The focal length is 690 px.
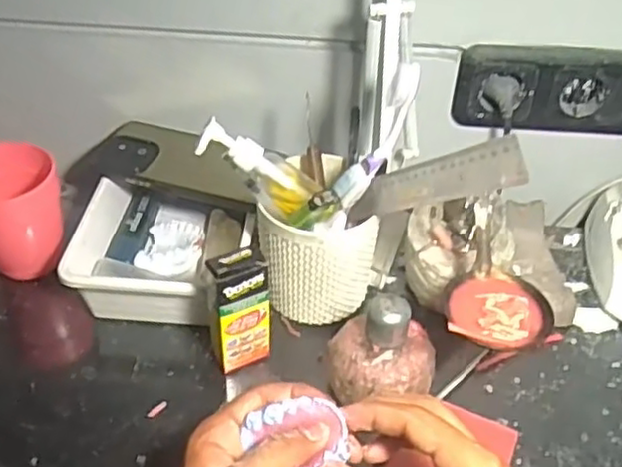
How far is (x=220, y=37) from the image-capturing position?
23.80 inches

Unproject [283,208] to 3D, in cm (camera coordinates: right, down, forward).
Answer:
(-2.1, -1.9, 52.3)

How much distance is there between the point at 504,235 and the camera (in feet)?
1.804

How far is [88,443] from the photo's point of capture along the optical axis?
48.5cm

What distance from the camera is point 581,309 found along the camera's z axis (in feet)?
1.957

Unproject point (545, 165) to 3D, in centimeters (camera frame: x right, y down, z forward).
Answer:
(24.2, -7.0, 71.2)

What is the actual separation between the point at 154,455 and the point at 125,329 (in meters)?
0.123

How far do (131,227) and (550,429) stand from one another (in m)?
0.383

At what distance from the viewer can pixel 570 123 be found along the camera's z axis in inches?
24.41

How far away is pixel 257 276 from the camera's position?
48.1cm

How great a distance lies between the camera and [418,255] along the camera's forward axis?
0.550 metres

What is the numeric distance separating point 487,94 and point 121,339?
14.70 inches

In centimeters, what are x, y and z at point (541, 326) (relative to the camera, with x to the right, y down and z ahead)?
(15.0, 6.1, 44.9)

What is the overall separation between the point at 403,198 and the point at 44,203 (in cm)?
29.1

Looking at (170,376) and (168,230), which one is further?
(168,230)

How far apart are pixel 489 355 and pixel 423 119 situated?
222mm

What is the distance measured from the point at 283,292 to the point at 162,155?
174 mm

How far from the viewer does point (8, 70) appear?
0.622 m

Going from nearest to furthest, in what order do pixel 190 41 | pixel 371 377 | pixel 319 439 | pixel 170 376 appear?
pixel 319 439 < pixel 371 377 < pixel 170 376 < pixel 190 41

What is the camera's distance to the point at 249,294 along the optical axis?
0.486 m

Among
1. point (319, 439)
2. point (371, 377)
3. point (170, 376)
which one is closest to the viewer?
point (319, 439)

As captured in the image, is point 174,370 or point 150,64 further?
point 150,64
